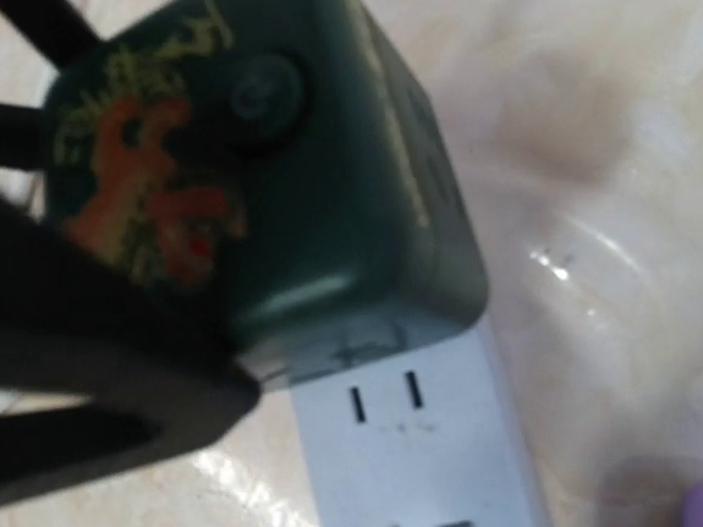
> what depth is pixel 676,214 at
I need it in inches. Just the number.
5.2
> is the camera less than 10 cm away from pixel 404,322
Yes.
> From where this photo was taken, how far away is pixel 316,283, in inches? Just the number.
2.7
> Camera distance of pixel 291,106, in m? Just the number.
0.074
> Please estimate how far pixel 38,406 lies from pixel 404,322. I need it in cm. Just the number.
17.1
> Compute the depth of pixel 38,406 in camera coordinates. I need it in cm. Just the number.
20.3
